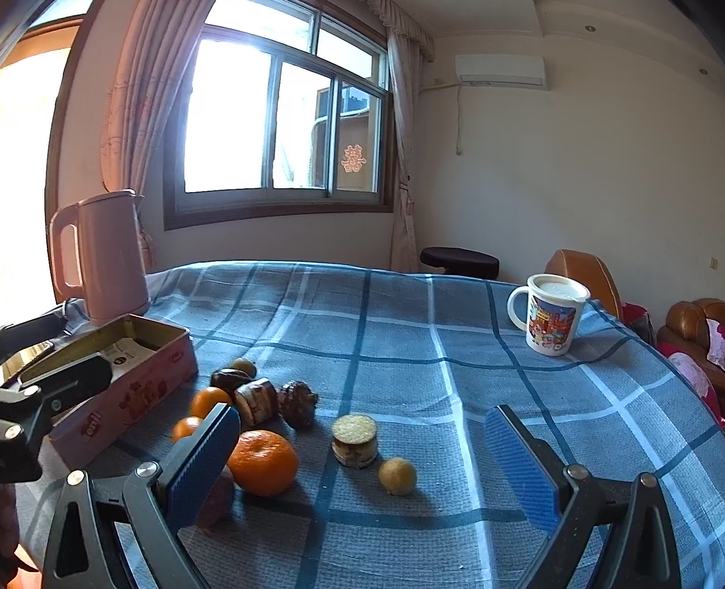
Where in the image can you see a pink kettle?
(103, 259)

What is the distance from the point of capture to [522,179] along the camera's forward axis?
6.575 ft

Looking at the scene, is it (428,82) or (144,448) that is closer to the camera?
(144,448)

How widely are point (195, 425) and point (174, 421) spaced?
61 mm

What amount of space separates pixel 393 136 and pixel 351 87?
22.42 inches

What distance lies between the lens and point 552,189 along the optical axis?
6.151 feet

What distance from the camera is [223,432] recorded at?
0.296ft

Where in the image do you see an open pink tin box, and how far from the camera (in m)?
(132, 399), 0.195 m

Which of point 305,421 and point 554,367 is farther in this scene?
point 554,367

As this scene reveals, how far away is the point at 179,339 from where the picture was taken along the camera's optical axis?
261 mm

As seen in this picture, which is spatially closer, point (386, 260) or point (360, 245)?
point (360, 245)

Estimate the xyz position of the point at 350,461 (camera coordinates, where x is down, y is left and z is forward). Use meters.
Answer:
(0.117, 0.008, 0.185)

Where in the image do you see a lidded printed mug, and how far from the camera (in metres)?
(551, 314), 0.338 metres

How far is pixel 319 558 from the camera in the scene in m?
0.116

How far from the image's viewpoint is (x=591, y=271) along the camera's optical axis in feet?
3.458

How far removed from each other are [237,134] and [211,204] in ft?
1.367

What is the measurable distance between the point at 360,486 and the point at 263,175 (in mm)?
1613

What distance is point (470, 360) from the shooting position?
34.2 centimetres

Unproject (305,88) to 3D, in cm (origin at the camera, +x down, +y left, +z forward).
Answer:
(-132.2, 35.4, 153.4)

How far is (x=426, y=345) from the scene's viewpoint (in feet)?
1.237
